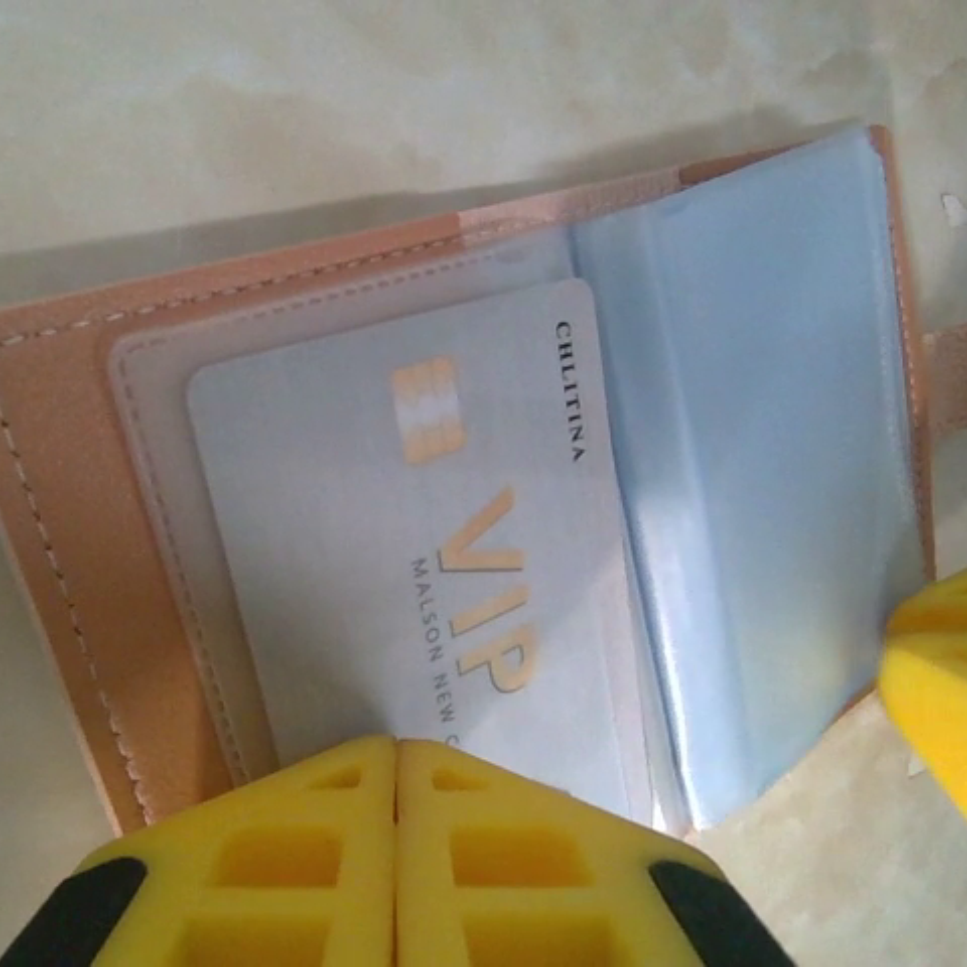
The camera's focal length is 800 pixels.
- Say how the jaws should travel, in their own frame, to arrive at the pale VIP credit card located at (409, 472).
[A] right by 0 centimetres, then up by 3 centimetres, then forward by 1 centimetre [B] right by 0 centimetres, then down by 3 centimetres, then forward by 1 centimetre
- A
